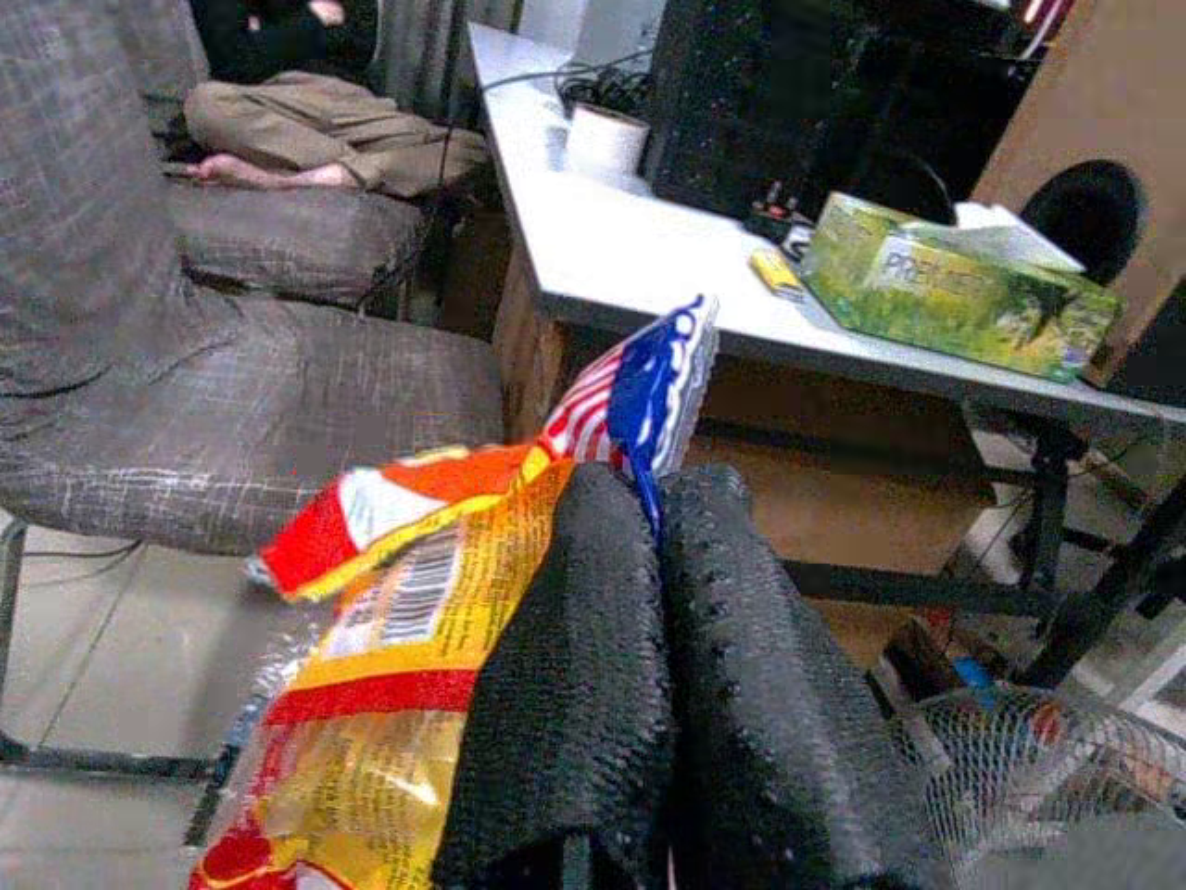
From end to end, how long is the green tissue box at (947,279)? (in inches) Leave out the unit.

8.4

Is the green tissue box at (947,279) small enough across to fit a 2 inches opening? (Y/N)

N

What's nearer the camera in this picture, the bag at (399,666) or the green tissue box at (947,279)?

bag

